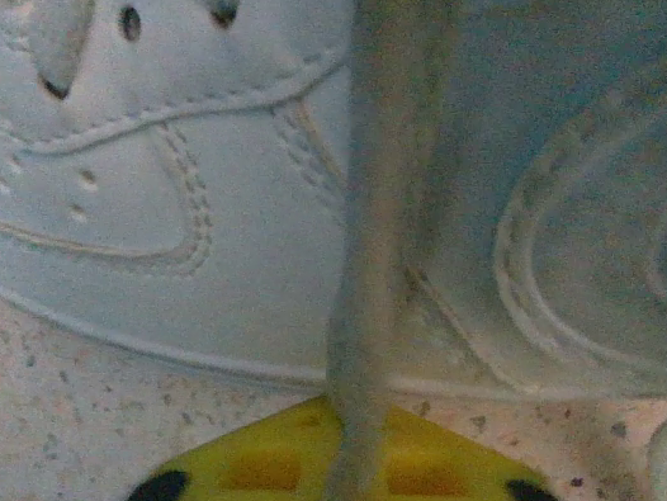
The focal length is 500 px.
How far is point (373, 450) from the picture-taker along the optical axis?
7.1cm

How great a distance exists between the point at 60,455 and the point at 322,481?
0.10 m

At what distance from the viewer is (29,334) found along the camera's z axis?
5.25 inches

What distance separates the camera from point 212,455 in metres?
0.07

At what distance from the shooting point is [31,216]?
78 millimetres

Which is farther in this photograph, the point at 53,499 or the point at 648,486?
the point at 53,499

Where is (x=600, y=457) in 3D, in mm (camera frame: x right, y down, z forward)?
(51, 39, 93)

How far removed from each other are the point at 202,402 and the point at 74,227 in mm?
57

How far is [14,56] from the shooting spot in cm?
6.3

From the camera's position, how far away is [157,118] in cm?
6.0

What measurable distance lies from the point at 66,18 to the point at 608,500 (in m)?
0.12

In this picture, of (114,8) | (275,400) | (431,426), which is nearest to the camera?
(114,8)

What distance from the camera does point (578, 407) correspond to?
95 mm

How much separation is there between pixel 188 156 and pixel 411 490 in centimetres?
5.7

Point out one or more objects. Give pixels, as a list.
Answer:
- white lace (373, 260)

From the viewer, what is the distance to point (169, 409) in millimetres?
119

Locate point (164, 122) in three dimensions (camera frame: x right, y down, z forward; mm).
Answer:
(-21, -16, 60)

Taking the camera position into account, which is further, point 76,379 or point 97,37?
point 76,379
